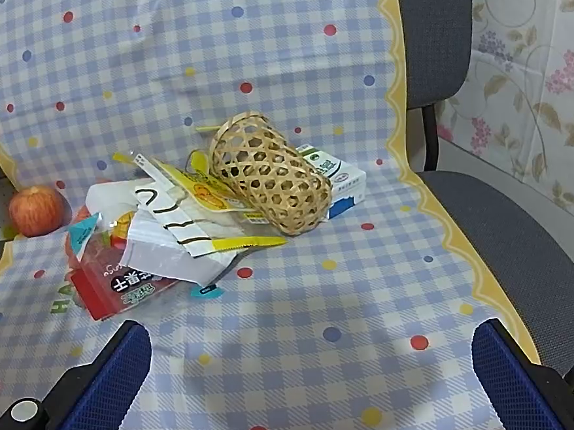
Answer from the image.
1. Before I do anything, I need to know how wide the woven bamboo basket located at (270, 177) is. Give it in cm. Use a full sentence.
The real width of the woven bamboo basket located at (270, 177) is roughly 7.9 cm.
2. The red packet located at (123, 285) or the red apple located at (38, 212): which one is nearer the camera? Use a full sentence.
Of the red packet located at (123, 285) and the red apple located at (38, 212), the camera is closer to the red packet.
